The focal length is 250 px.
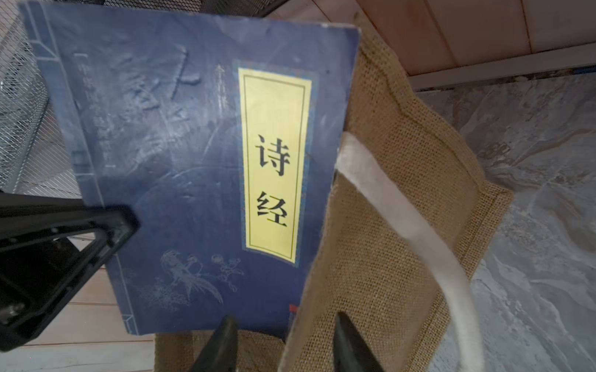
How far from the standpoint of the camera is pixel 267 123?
10.3 cm

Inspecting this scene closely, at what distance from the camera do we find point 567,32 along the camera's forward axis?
0.800 feet

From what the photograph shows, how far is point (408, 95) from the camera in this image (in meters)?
0.148

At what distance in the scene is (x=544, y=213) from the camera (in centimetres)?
22.1

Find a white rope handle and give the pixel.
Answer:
(405,218)

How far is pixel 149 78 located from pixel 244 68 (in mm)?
40

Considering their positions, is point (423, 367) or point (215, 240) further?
point (423, 367)

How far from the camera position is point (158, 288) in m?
0.147

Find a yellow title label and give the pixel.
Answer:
[275, 115]

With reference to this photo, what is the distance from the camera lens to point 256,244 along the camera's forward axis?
0.135 meters

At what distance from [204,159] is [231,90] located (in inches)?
1.30

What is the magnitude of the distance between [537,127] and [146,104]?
0.320 m

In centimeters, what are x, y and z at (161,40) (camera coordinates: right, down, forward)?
(-5.2, -5.2, 9.3)

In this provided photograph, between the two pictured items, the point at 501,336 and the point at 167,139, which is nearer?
the point at 167,139

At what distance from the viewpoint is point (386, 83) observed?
13.1cm

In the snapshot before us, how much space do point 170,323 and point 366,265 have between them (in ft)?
0.440

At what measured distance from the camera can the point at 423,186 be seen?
17.5cm

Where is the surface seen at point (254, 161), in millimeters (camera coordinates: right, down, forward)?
(-20, -11, 112)

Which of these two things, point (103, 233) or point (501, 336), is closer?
point (103, 233)
